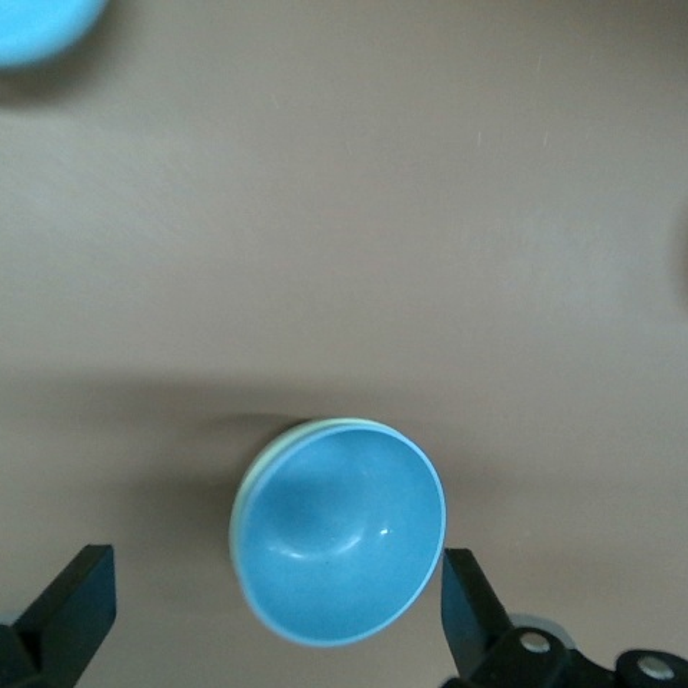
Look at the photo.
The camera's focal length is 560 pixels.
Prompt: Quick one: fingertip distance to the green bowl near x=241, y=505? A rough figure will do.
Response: 17 cm

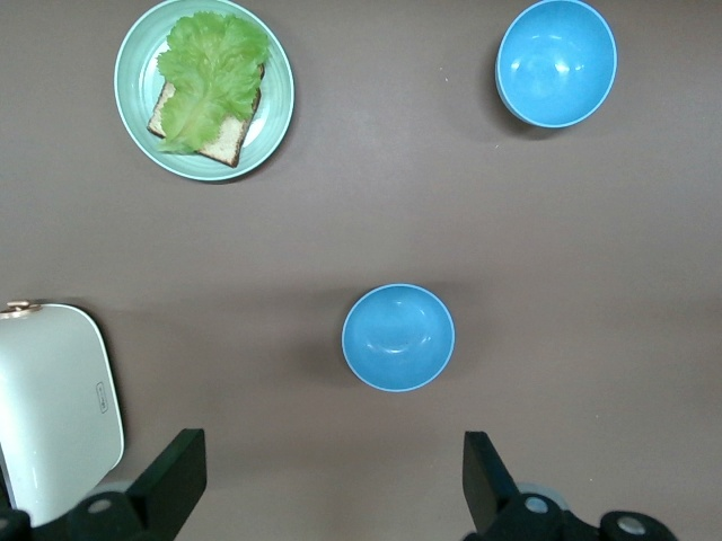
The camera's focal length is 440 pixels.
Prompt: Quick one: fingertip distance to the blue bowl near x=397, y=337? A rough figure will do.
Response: 40 cm

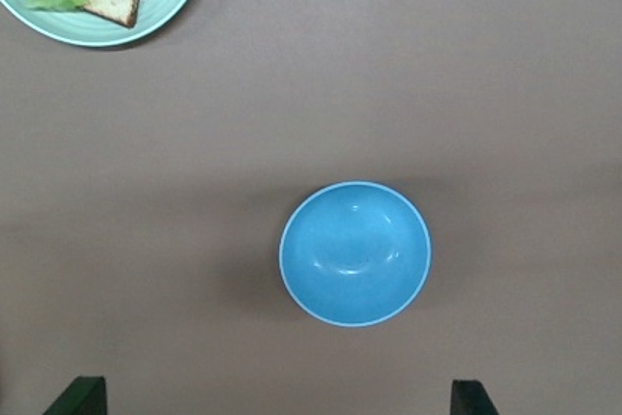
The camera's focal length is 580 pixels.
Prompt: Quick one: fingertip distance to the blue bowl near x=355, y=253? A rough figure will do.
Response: 40 cm

